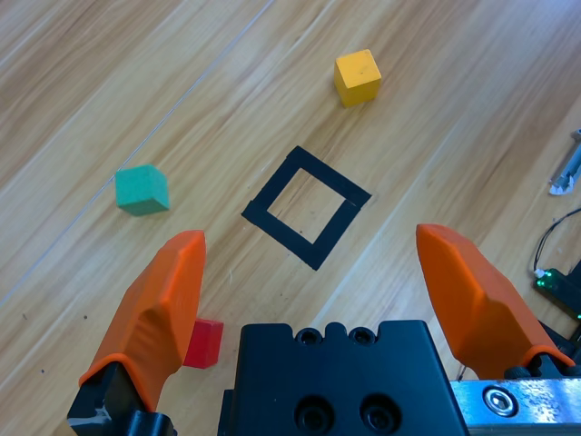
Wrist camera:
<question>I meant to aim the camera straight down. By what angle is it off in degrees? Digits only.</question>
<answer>16</answer>
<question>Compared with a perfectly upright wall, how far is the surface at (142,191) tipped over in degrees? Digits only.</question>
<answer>89</answer>
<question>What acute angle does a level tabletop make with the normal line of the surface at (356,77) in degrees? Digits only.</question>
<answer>89</answer>
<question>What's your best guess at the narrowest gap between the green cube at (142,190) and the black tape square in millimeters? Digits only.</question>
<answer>79</answer>
